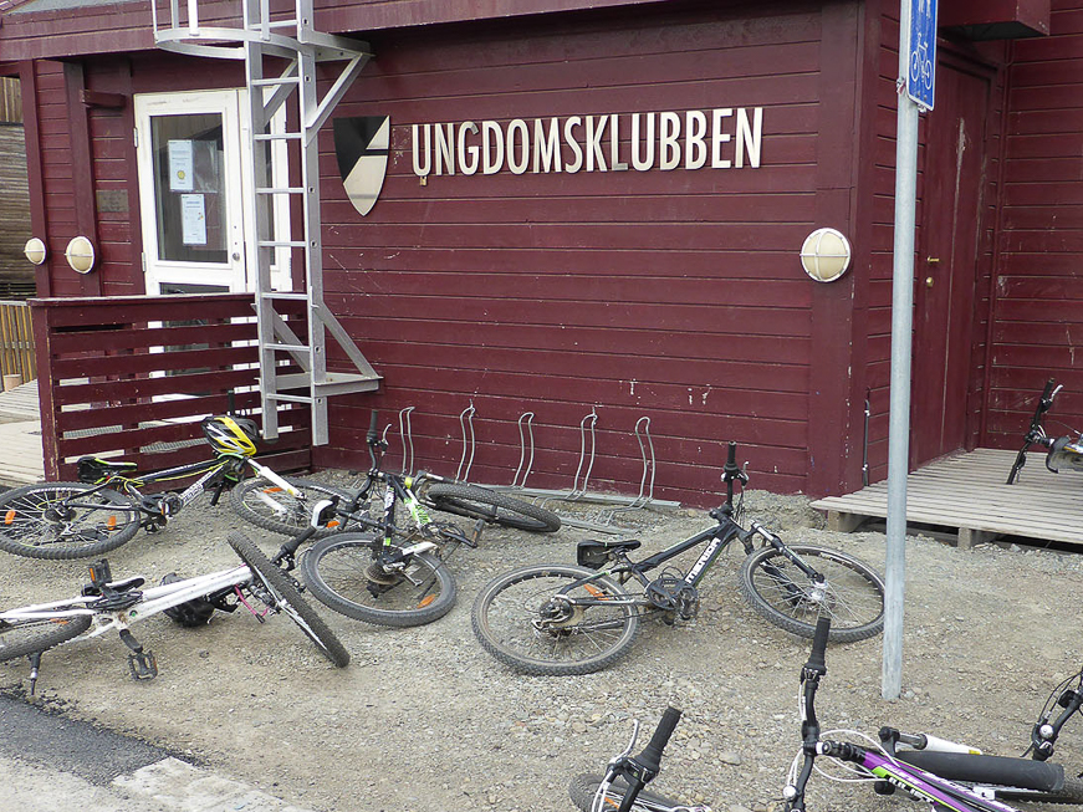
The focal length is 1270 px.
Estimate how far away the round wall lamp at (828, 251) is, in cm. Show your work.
Edge pixels: (825, 227), (825, 282)
True size ≈ 31.6 cm
Size in pixels = 282 − 227 = 55 px
Distance from the camera = focal length × true size ÷ size in pixels = 1270 × 31.6 ÷ 55 = 729.7 cm
